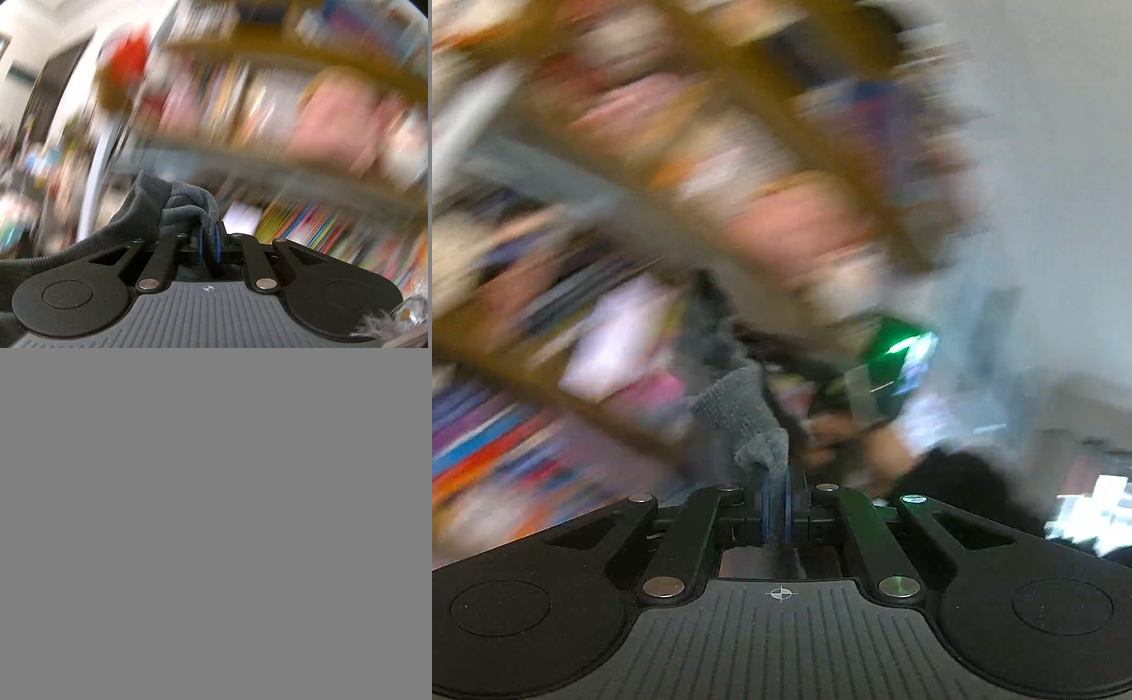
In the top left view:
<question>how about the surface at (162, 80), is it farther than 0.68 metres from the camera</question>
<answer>nope</answer>
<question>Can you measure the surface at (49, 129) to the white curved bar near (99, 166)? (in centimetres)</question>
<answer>The Euclidean distance from the surface at (49, 129) to the white curved bar near (99, 166) measures 128.6 centimetres.</answer>
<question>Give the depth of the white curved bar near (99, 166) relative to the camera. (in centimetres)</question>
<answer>Measured from the camera, the white curved bar near (99, 166) is 44.3 centimetres away.</answer>
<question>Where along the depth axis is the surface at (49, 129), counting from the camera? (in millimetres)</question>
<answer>From the lens, the surface at (49, 129) is about 1181 millimetres away.</answer>
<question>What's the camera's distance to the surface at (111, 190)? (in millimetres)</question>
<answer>The camera is separated from the surface at (111, 190) by 460 millimetres.</answer>
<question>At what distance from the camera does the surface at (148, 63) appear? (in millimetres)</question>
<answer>The camera sees the surface at (148, 63) at a depth of 459 millimetres.</answer>
